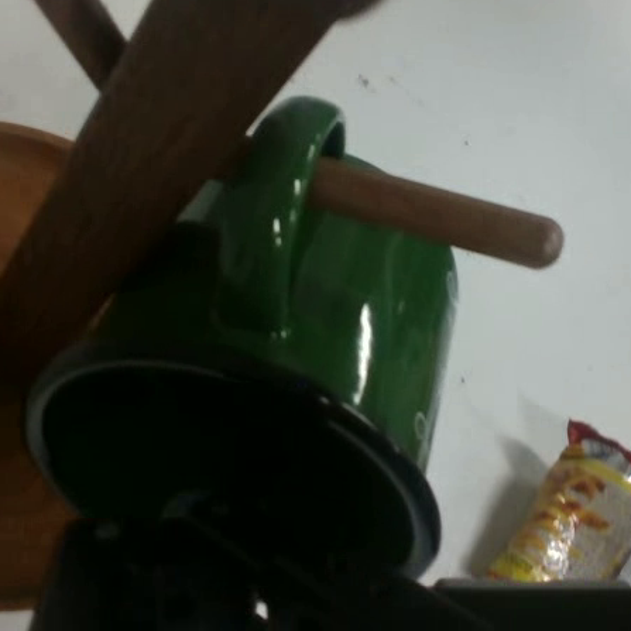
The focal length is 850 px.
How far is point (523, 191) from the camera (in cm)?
43.9
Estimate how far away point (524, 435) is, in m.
0.371
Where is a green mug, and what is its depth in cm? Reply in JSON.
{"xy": [259, 376], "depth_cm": 15.6}
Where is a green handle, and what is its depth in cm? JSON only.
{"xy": [261, 203], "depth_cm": 14.9}
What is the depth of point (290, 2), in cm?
11.9
